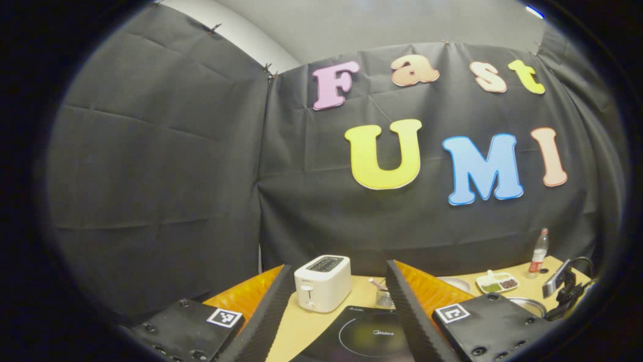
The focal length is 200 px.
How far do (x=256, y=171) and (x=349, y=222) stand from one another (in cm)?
59.2

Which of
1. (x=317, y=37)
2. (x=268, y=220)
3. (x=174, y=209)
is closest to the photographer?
(x=174, y=209)

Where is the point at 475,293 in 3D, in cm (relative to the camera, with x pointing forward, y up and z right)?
(43.0, -47.2, 55.6)

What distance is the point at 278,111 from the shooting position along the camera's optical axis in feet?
3.81

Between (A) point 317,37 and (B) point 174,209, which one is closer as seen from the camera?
(B) point 174,209

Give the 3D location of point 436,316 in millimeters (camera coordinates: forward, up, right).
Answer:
(58, -73, 52)

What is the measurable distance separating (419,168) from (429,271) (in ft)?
1.71

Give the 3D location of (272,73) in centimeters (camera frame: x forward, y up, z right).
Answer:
(135.6, 99.7, -41.7)

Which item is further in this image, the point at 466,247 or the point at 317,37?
the point at 317,37

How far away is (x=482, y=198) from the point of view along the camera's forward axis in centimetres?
61.9

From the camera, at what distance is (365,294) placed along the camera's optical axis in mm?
625

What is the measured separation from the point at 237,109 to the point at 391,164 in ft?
2.93

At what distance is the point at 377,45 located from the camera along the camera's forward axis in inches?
82.30

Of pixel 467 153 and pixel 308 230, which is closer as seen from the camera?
pixel 467 153

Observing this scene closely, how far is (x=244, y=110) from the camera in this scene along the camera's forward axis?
102.9cm

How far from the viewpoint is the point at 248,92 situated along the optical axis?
1.08 meters

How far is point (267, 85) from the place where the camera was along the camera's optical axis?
1.25 metres

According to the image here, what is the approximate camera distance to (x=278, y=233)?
99.6 cm

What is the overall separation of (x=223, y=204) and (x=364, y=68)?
1.15 m

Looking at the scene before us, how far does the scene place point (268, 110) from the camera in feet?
3.85

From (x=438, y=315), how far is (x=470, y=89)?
1.11 meters

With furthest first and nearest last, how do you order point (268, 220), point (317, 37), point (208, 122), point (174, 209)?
point (317, 37)
point (268, 220)
point (208, 122)
point (174, 209)

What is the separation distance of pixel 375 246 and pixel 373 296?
263 millimetres
